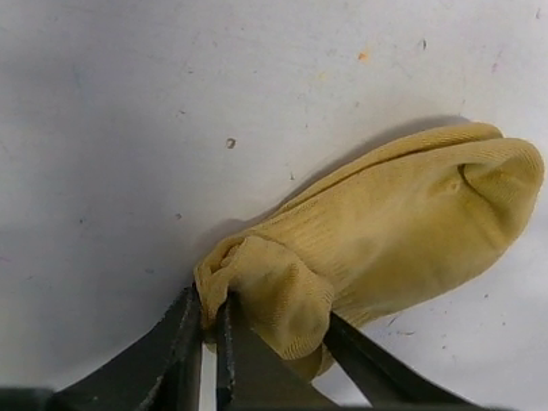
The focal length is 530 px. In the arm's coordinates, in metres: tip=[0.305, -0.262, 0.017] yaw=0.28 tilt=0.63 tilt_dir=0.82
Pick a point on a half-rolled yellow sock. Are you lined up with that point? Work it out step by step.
Half-rolled yellow sock: at (414, 218)
Spot straight below the gripper: (199, 286)
Gap right in the image ≈ 0.074 m
Gap up in the image ≈ 0.008 m
Image right, in the arm's axes = (cos(yaw), sin(yaw)) = (cos(0.28), sin(0.28)) = (0.961, 0.276)
Image up, in the arm's axes = (-sin(yaw), cos(yaw)) = (-0.276, 0.961)
Move = gap right × image right + gap up × image up = 0.074 × (0.961, 0.276) + 0.008 × (-0.276, 0.961) = (0.069, 0.028) m
Target = tip + move = (0.305, -0.262) + (0.069, 0.028) = (0.374, -0.234) m
Distance to move = √(0.069² + 0.028²) = 0.074 m
Lined up (within 0.02 m)? 0.074 ≥ 0.02, so no
